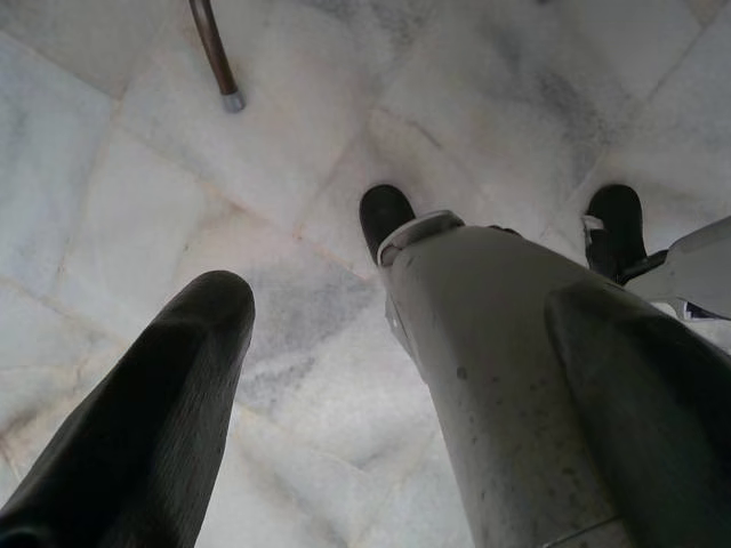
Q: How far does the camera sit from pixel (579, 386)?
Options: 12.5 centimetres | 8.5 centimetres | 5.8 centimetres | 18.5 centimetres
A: 8.5 centimetres
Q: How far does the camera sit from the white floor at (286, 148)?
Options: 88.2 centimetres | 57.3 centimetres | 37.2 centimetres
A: 57.3 centimetres
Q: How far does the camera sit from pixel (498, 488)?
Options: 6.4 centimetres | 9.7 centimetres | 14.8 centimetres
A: 9.7 centimetres
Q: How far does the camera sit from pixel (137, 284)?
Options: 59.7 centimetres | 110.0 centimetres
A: 59.7 centimetres
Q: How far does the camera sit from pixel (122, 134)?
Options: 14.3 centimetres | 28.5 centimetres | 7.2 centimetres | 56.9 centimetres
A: 56.9 centimetres
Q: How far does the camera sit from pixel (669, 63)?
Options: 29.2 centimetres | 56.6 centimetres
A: 56.6 centimetres
